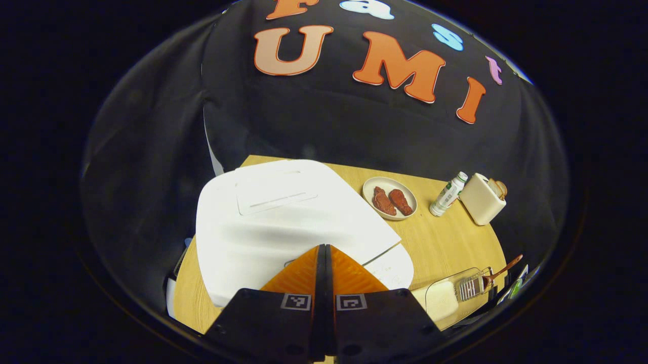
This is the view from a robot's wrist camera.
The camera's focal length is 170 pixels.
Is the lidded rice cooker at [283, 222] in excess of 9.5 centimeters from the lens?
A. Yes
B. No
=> A
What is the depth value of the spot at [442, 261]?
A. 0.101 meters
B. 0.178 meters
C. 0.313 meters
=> C
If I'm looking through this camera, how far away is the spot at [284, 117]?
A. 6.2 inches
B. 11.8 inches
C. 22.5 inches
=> C
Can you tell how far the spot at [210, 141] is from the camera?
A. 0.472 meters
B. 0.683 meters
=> B
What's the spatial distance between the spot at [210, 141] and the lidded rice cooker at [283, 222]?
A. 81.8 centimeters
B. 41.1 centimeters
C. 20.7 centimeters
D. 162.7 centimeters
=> A
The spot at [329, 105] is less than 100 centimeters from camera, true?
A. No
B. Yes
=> B
